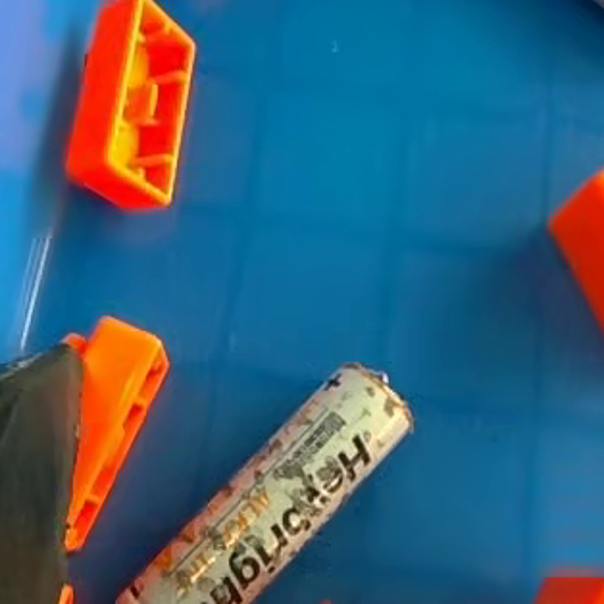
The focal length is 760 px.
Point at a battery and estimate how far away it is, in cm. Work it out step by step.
Position in the image: (297, 481)
Edges: (231, 480), (301, 546)
Apparent size = √((301 − 231)² + (546 − 480)²) = 96 px
True size ≈ 1.3 cm
Distance from the camera = focal length × true size ÷ apparent size = 760 × 1.3 ÷ 96 = 10.3 cm
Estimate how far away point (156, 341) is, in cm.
10.9
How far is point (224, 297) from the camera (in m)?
0.12
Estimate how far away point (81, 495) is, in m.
0.10
